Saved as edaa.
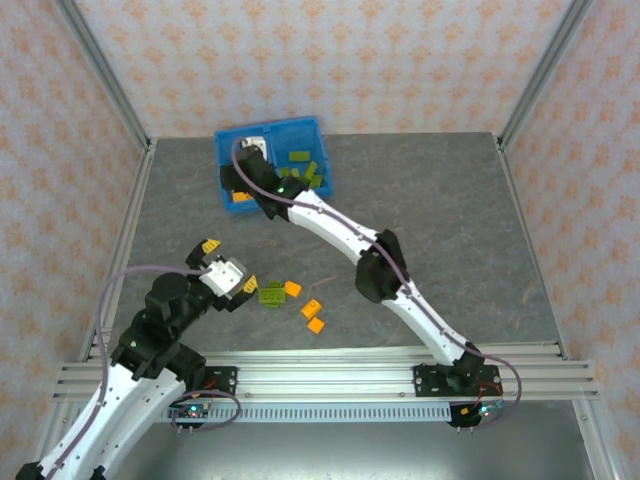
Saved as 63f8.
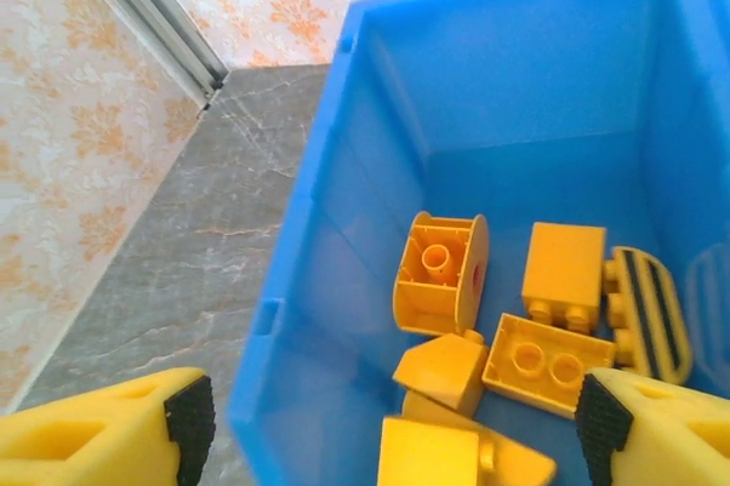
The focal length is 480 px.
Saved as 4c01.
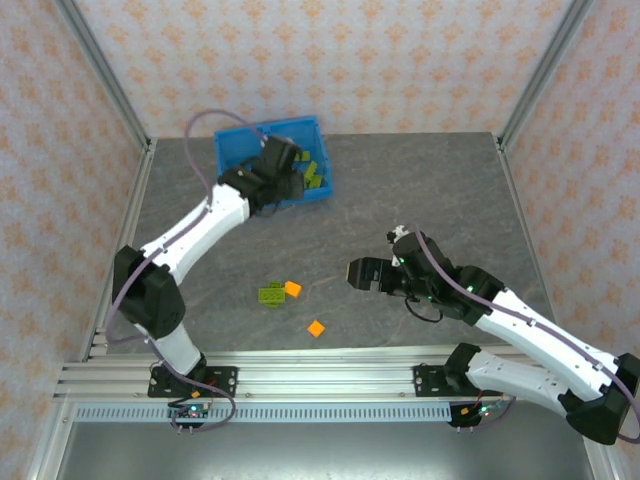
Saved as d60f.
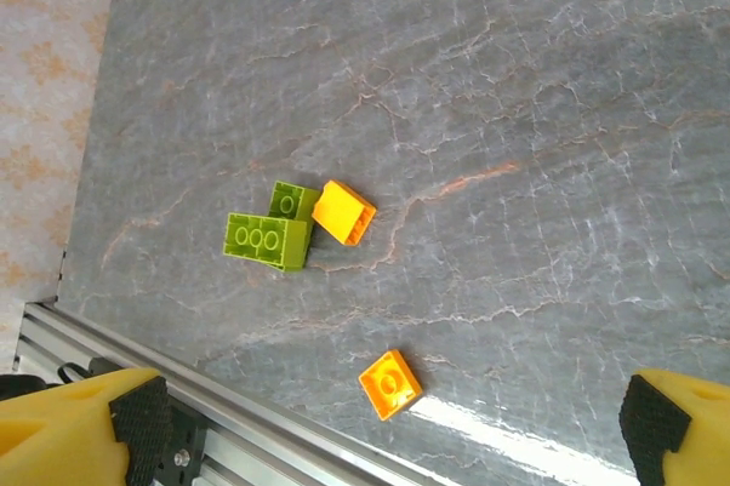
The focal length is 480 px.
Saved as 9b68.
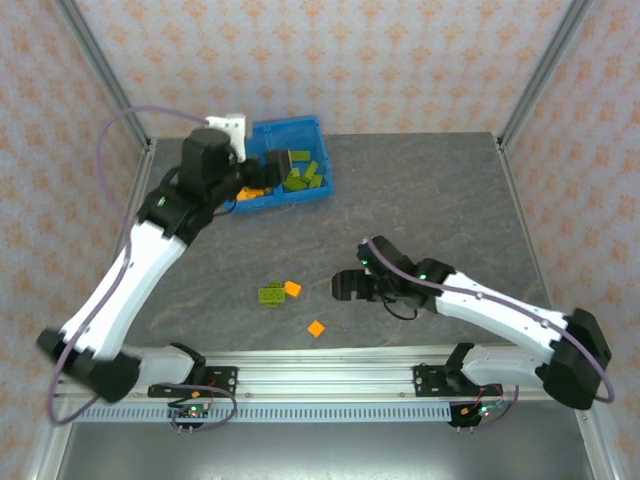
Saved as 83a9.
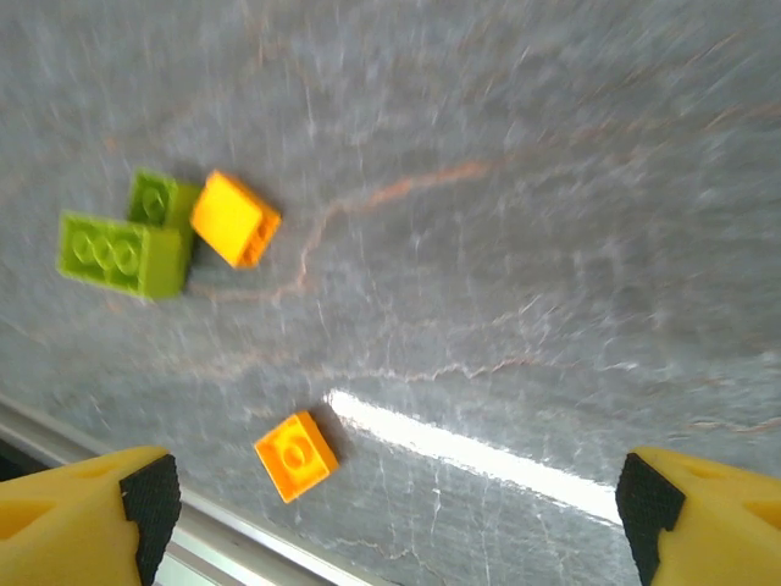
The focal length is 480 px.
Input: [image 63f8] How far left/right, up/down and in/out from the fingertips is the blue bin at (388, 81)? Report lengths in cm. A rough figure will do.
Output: 0 centimeters to the left, 2 centimeters up and 19 centimeters forward
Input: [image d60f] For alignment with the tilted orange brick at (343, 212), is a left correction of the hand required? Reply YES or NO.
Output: YES
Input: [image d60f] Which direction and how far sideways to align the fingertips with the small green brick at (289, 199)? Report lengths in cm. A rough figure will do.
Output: 8 centimeters to the left
